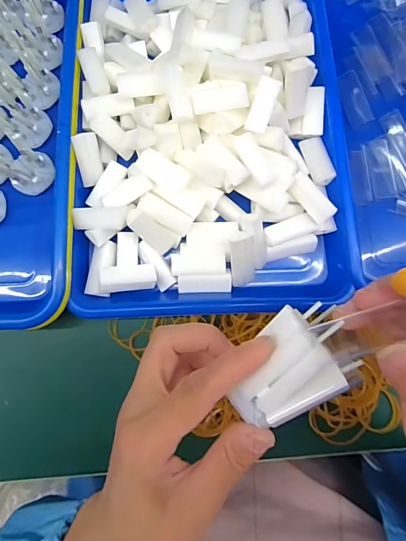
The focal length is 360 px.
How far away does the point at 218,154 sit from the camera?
0.291 m

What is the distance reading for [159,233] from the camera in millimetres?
296

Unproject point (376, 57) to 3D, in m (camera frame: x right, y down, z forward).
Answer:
(0.170, -0.208, 0.329)

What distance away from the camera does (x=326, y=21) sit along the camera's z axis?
12.64 inches

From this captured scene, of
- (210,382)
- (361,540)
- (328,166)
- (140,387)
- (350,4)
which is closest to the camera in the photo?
(210,382)

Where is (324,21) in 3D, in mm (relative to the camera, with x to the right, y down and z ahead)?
(119, -242, 320)

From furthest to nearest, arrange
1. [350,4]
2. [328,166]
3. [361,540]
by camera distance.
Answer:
[350,4] → [328,166] → [361,540]

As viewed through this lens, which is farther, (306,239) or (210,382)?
(306,239)

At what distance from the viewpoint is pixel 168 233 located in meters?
0.301

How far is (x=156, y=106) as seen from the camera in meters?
0.273

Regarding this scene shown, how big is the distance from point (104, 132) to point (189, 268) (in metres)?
0.140

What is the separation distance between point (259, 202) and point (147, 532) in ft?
0.732

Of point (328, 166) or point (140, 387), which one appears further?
point (328, 166)

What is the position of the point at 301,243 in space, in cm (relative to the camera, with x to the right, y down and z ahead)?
(8.6, -2.6, 32.2)

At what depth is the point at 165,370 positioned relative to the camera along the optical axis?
0.212 metres

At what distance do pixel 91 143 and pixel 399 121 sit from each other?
28.8 cm

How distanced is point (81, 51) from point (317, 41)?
8.79 inches

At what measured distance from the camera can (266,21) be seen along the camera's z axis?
1.043ft

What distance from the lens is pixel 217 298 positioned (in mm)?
318

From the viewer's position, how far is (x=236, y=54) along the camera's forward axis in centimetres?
30.0

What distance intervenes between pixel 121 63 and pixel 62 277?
195mm

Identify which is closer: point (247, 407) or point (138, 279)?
point (247, 407)

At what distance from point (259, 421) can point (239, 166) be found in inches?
7.11
